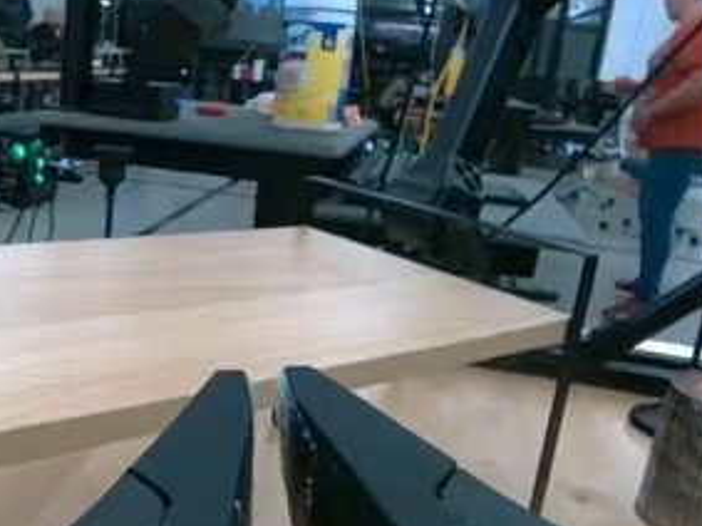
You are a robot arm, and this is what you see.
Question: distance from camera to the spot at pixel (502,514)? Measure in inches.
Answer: 2.7 inches

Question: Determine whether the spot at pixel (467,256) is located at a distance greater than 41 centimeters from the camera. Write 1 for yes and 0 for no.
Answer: 1

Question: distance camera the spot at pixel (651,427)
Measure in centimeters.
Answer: 68.2 centimeters

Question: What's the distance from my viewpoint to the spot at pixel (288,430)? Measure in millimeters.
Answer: 98 millimeters

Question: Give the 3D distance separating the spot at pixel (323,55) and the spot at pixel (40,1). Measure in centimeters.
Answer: 424.4 centimeters

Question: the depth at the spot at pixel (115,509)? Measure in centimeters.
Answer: 6.4 centimeters

